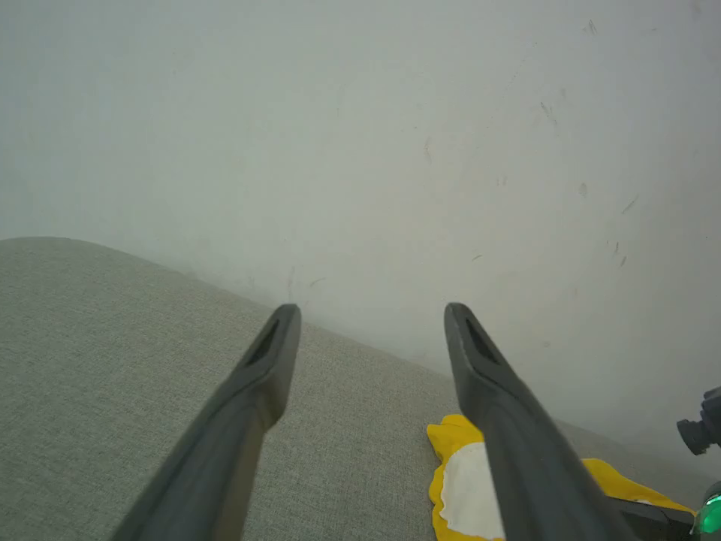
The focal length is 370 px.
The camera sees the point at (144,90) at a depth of 19.9 in.
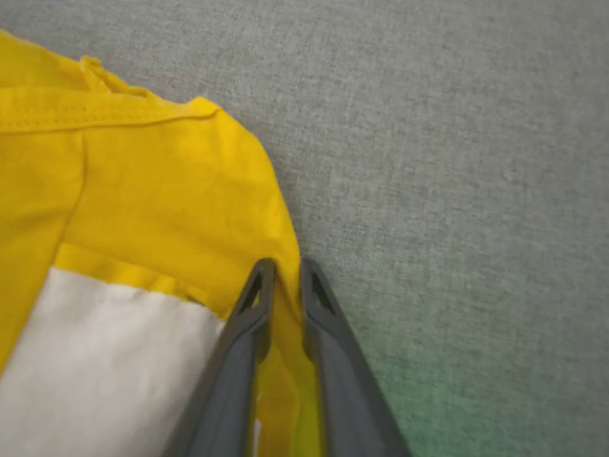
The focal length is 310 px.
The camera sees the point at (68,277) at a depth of 3.6 in.
